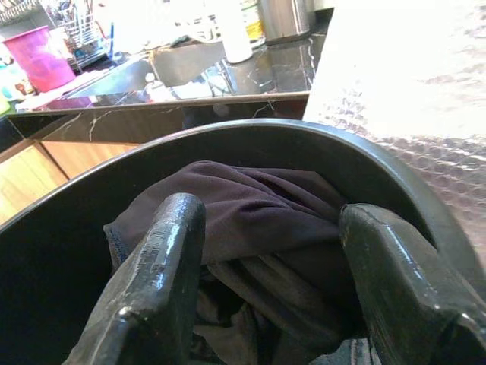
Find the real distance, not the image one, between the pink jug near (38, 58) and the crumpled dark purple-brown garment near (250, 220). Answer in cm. 130.3 centimeters.
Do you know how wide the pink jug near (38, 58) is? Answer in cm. 13.7 centimeters.
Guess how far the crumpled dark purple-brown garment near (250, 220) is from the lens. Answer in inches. 6.0 inches.
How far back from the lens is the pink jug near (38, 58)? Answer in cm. 111.0 centimeters.
